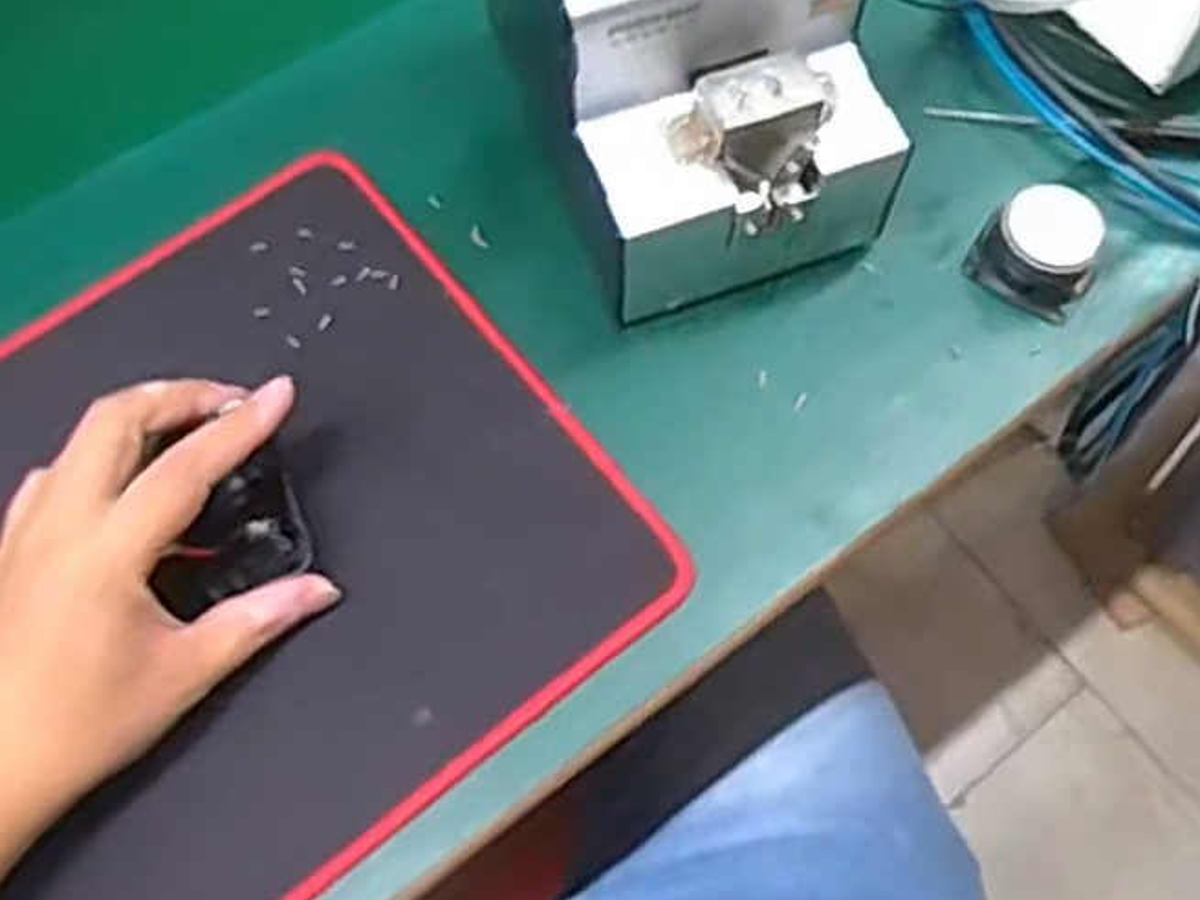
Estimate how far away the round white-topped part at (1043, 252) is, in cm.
56.8
